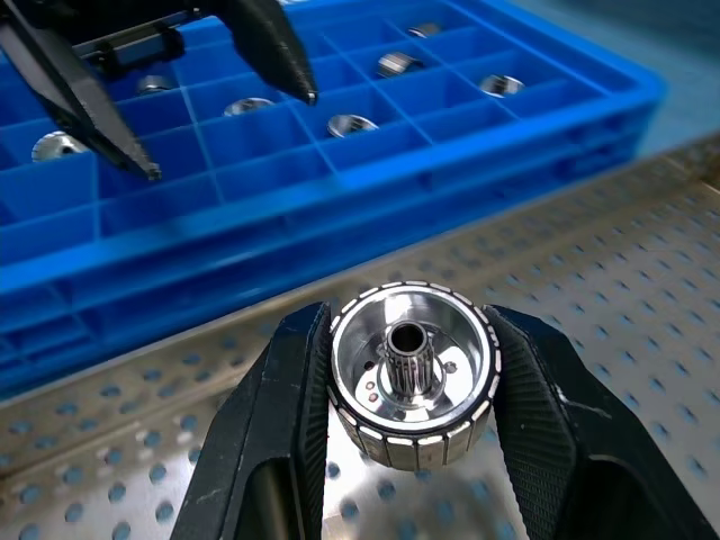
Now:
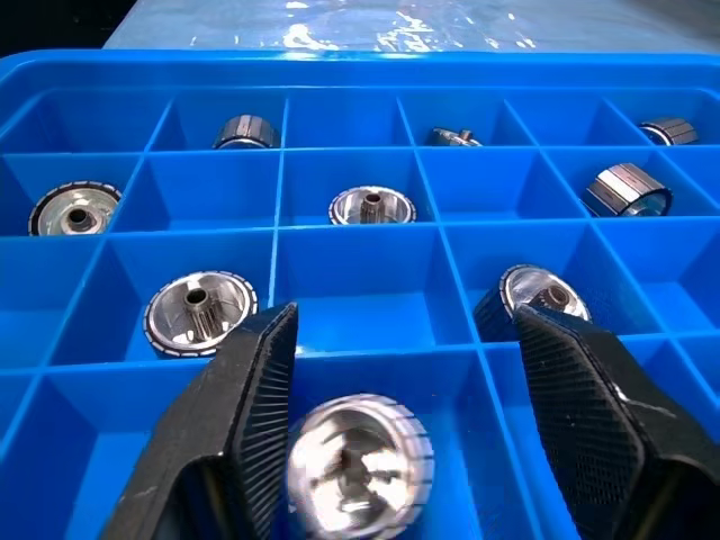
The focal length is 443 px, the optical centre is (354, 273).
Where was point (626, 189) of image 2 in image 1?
[396, 66]
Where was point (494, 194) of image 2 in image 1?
[325, 89]
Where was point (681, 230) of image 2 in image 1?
[425, 79]
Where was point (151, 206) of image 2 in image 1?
hidden
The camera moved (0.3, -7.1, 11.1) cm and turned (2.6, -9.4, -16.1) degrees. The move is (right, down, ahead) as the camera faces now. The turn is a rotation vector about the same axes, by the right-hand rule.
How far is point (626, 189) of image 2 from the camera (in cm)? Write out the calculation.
Same point in image 1: (396, 66)
Lens distortion: small
Without the rotation = (396, 66) rotated by (-2.6, 9.4, 16.1) degrees = (524, 112)
Shift in x = 524 − 626 = -102 px
Pixels from centre = 524 − 354 = 170 px
Depth = (focal length × move right − pixels from centre × move ahead) / shift = (443 × 0.3 − 170 × 11.1) / (-102) = (132.9 − 1887) / (-102) = -1754.1 / (-102) = 17.2 cm
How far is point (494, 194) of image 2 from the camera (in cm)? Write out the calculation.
Same point in image 1: (325, 89)
Lens distortion: small
Without the rotation = (325, 89) rotated by (-2.6, 9.4, 16.1) degrees = (446, 119)
Shift in y = 119 − 194 = -75 px
Pixels from centre = 119 − 273 = -154 px
Depth = (focal length × move down − pixels from centre × move ahead) / shift = (443 × (-7.1) − (-154) × 11.1) / (-75) = (-3145.3 − (-1709.4)) / (-75) = -1435.9 / (-75) = 19.1 cm
